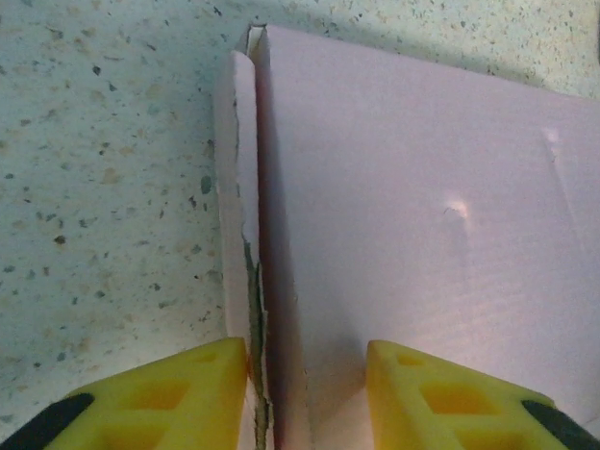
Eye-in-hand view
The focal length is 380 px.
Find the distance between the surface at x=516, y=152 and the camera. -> The surface at x=516, y=152 sits about 14.8 centimetres away.
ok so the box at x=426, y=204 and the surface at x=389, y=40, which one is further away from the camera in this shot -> The surface at x=389, y=40 is more distant.
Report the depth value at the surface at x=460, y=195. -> About 12.8 centimetres from the camera.
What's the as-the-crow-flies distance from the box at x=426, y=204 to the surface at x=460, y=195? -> About 1.7 centimetres apart.
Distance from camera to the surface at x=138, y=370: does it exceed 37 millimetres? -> yes
